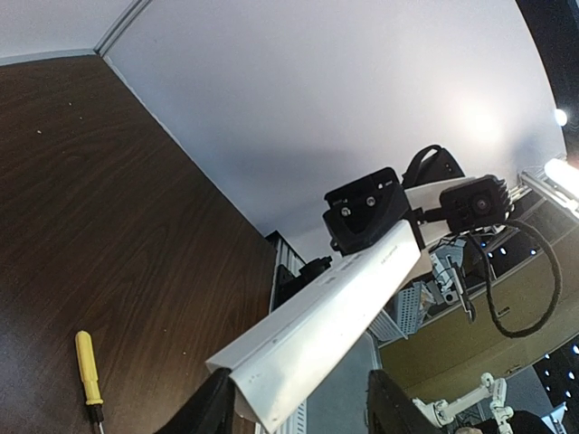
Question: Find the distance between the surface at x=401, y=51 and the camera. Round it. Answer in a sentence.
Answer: It's about 61 cm away.

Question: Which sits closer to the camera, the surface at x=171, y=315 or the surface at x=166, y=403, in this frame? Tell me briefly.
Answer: The surface at x=166, y=403.

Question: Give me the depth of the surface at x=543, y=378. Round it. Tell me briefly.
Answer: Looks like 224 cm.

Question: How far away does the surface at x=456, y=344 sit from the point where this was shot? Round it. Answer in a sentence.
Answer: It's roughly 250 cm from the lens.

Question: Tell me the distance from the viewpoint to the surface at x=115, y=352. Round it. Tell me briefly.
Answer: Maybe 30 cm.

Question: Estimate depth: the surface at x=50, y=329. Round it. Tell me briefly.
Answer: Somewhere near 24 cm.

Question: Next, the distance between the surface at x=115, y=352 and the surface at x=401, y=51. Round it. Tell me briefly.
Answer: 79 cm

